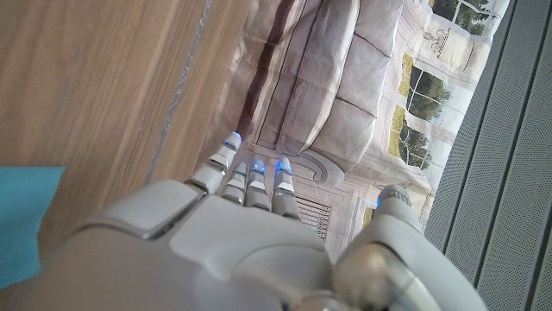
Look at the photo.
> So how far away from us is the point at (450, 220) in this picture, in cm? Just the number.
119.6
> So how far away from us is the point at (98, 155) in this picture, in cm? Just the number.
17.7
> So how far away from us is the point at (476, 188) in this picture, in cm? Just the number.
112.9
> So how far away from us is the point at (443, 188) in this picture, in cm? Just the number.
127.3
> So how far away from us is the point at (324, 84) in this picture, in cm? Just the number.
52.8
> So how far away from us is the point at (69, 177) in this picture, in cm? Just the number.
15.5
